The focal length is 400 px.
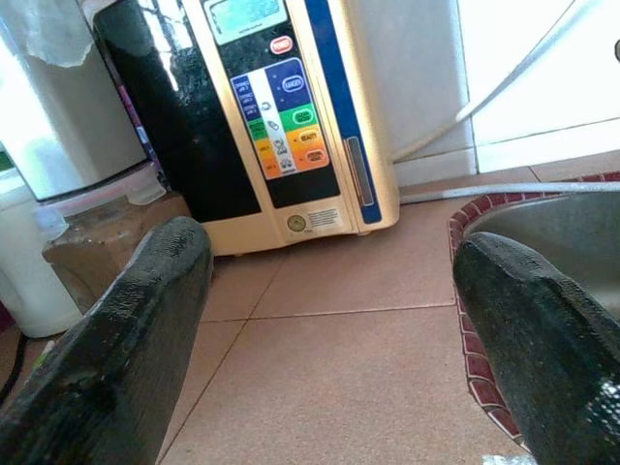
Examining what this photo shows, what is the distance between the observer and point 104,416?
5.6 cm

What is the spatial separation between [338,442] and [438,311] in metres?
0.13

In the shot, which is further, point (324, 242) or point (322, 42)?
point (324, 242)

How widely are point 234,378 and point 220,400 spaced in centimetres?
2.1

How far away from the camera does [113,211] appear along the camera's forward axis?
1.168 ft

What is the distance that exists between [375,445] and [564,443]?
0.595 feet

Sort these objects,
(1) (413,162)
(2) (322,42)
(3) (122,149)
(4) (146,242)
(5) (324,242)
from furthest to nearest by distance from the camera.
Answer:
(1) (413,162) > (5) (324,242) > (3) (122,149) > (2) (322,42) > (4) (146,242)

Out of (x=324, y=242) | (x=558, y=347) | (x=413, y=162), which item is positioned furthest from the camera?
(x=413, y=162)

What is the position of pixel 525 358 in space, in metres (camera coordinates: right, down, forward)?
(0.039, 0.023, 0.072)

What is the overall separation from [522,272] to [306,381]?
230 mm

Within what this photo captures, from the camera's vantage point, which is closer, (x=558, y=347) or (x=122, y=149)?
(x=558, y=347)

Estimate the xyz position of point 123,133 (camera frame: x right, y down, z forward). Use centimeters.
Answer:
(-19.5, -10.3, 39.8)

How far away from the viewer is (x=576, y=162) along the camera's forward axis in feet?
1.56

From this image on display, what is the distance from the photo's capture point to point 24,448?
4.9 cm

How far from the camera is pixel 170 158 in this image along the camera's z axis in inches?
16.65

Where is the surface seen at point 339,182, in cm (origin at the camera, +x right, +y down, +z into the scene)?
(2.6, -5.1, 39.4)

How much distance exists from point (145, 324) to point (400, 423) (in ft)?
0.68

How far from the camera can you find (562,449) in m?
0.06

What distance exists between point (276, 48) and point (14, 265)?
34.6cm

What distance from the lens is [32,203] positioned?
1.262 ft

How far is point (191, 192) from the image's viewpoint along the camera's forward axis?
17.13 inches

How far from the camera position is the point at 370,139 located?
0.37 m

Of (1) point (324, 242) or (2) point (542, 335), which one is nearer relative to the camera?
(2) point (542, 335)
